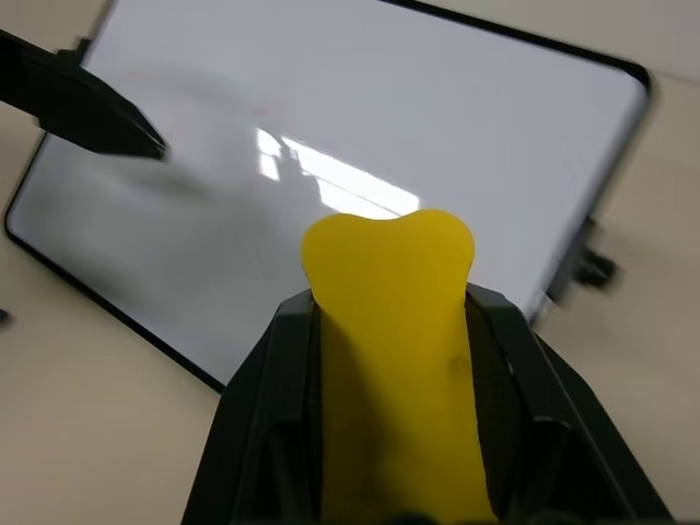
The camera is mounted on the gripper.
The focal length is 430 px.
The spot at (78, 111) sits 0.160 m from the camera.
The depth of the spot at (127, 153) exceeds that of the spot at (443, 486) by 0.094 m.
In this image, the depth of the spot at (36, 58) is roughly 0.148 m.
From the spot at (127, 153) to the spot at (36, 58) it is 0.042 m.
